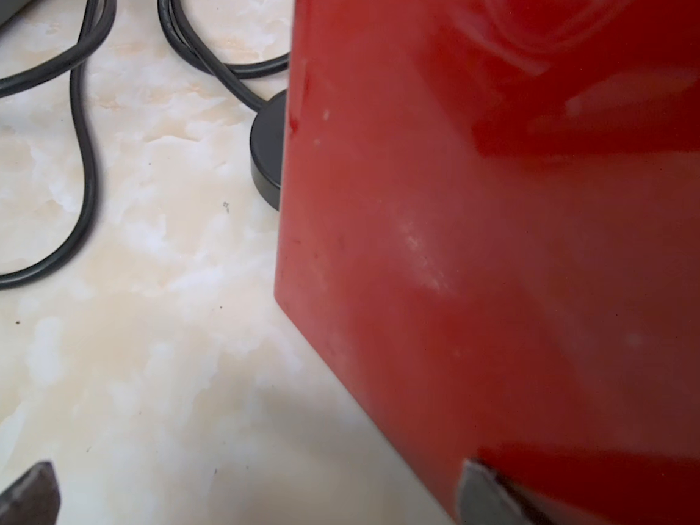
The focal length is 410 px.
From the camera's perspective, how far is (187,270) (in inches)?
6.13

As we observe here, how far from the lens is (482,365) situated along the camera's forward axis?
0.088m

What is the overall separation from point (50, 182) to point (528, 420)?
197 millimetres

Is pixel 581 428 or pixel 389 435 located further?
pixel 389 435

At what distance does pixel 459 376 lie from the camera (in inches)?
3.73

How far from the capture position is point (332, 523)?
0.423ft

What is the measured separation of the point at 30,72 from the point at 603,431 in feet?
0.639

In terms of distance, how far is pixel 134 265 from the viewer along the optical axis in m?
0.153

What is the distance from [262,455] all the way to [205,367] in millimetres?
34

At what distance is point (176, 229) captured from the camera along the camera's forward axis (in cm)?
16.3

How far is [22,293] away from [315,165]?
5.45 inches

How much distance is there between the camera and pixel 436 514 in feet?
0.443

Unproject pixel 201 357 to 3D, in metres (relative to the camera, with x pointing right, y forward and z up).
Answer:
(-0.055, 0.143, -0.033)

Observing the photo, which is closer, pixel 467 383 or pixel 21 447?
pixel 467 383

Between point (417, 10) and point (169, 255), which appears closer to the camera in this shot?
point (417, 10)

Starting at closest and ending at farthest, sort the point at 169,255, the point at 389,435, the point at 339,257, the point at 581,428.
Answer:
the point at 581,428
the point at 339,257
the point at 389,435
the point at 169,255

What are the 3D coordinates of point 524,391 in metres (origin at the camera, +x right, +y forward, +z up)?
(0.030, 0.083, -0.022)

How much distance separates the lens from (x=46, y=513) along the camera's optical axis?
76mm

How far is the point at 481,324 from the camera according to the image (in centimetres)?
8.2

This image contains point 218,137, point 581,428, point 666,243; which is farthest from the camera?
point 218,137

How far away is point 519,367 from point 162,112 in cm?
18.4

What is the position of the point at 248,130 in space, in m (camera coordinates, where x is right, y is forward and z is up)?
(-0.049, 0.188, 0.059)

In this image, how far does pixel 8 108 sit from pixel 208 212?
128 mm
